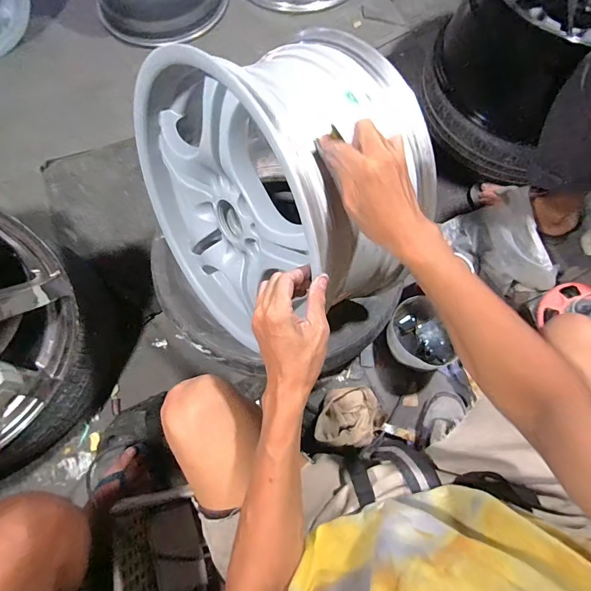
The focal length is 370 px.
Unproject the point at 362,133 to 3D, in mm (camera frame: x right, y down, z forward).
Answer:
(72, -175, 399)

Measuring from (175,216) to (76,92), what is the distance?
0.716 m

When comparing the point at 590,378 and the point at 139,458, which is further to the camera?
the point at 139,458

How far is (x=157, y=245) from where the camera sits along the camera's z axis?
30.12 inches

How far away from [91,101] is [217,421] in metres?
1.117

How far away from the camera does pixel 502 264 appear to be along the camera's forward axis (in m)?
0.841

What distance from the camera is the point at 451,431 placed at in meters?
0.551

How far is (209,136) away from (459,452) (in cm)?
54.9

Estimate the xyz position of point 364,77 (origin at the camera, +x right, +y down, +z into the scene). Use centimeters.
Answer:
(9.3, -29.5, 50.1)

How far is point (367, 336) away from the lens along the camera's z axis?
0.726 metres

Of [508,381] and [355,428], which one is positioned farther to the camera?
[355,428]

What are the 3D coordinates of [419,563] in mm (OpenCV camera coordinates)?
(99, 215, 290)

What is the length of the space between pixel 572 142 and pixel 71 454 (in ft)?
3.927

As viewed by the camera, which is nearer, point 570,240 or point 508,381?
point 508,381

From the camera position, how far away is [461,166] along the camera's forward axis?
39.40 inches

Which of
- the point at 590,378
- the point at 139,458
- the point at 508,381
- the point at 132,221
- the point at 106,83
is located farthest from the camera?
the point at 106,83

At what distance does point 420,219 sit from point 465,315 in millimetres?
113

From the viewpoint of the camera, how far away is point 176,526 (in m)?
0.771

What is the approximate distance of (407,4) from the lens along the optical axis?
120.4cm

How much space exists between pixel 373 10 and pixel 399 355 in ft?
3.589

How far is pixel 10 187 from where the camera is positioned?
3.243 feet

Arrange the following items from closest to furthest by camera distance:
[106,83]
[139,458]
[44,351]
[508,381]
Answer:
[508,381]
[44,351]
[139,458]
[106,83]

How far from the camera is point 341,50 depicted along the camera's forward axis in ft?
1.713
